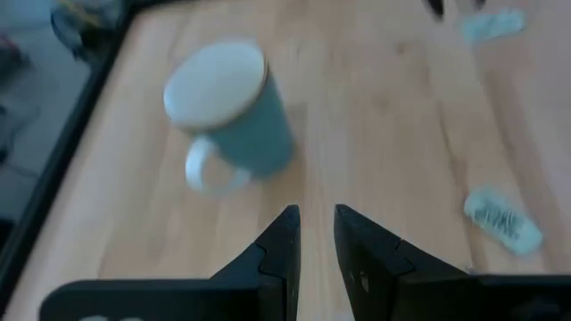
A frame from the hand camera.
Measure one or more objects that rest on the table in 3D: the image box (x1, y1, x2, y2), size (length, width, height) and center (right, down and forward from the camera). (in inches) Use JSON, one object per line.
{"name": "light blue mug", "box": [163, 41, 294, 194], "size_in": [4.6, 3.3, 4.7], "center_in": [-1.9, -1.0, 11.0]}

